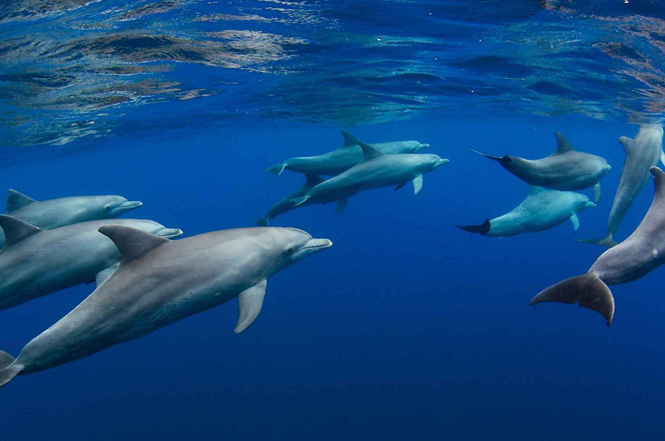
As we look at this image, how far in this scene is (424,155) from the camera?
38.0 ft

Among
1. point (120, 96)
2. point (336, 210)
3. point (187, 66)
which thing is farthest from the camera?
point (120, 96)

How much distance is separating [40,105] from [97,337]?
19620 millimetres

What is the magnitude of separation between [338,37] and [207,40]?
3993 millimetres

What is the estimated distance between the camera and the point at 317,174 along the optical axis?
41.8ft

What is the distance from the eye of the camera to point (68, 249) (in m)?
5.09

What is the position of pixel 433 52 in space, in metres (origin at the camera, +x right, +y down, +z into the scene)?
(3.43, -5.73, 16.83)

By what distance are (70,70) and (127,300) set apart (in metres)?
14.4

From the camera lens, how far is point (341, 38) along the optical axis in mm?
15217

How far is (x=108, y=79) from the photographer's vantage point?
57.9ft

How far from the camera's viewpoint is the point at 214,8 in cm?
1194

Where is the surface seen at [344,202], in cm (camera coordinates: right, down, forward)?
(27, -45, 1204)

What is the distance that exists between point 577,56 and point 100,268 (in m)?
16.8

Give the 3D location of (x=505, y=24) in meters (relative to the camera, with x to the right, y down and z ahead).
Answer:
(4.70, -5.35, 13.58)

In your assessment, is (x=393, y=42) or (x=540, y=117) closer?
(x=393, y=42)

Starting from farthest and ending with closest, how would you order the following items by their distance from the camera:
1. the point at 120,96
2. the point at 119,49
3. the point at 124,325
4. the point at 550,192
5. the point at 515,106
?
the point at 515,106
the point at 120,96
the point at 119,49
the point at 550,192
the point at 124,325

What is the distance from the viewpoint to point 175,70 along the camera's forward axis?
17.6 meters

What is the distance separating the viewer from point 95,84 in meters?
18.0

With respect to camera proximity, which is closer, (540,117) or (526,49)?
(526,49)

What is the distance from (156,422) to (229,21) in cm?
1212

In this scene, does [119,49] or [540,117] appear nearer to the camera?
[119,49]

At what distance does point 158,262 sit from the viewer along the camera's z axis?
14.8 ft

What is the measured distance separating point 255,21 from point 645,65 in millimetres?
13349
